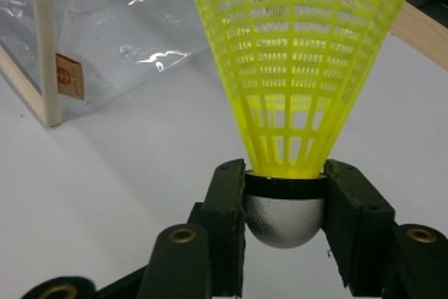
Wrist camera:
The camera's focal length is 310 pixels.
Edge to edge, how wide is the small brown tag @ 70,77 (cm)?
1.8cm.

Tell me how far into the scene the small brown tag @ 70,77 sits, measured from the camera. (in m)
0.220m.

